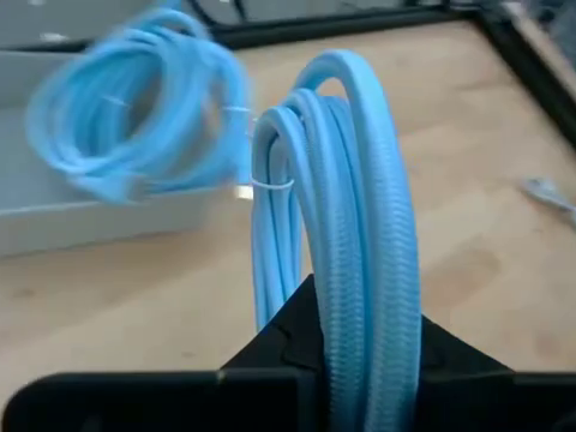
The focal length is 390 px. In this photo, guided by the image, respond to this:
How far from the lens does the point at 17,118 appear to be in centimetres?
31.1

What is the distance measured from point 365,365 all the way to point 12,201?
12.25 inches

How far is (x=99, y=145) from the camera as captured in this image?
290mm

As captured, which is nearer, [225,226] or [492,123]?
[225,226]

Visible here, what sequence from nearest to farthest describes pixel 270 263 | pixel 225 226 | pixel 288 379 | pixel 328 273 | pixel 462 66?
pixel 288 379
pixel 328 273
pixel 270 263
pixel 225 226
pixel 462 66

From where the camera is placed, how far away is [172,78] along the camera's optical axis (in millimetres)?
243

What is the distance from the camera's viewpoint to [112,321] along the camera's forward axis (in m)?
0.277

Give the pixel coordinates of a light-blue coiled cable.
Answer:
[335, 180]

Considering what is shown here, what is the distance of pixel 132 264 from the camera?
0.298 m

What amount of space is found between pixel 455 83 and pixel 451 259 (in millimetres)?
279

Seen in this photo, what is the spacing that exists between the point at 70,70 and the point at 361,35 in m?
0.371

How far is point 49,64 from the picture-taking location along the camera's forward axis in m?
0.289

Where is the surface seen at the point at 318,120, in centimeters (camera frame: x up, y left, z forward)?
(2.1, -0.7, 8.7)

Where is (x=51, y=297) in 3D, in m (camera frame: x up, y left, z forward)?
(-0.056, 0.164, 0.271)

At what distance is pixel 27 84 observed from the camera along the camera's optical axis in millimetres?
298

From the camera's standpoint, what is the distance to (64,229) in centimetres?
24.8

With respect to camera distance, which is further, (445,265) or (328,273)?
(445,265)

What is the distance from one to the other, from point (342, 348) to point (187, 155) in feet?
0.693
